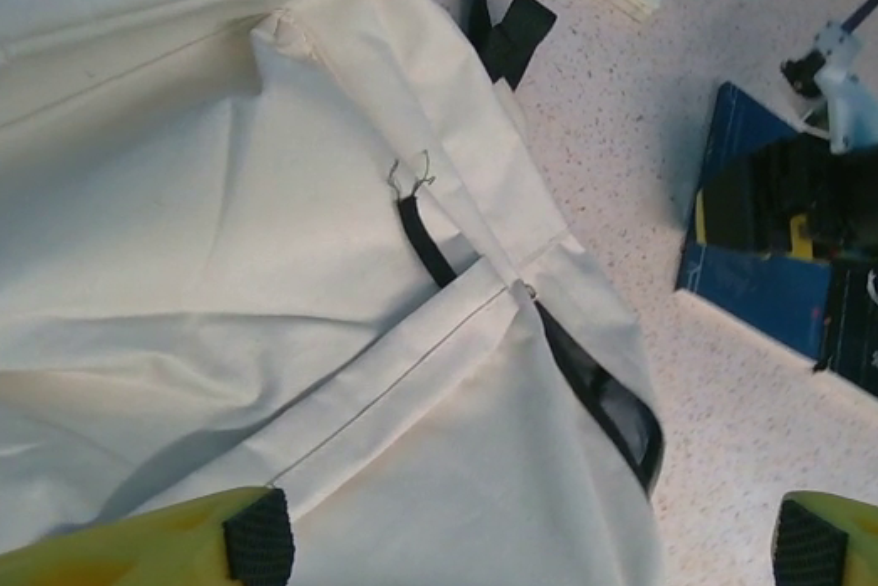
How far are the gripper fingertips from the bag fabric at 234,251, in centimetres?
21.3 centimetres
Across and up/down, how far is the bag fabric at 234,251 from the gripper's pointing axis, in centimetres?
left 12.0 centimetres, then down 3.6 centimetres
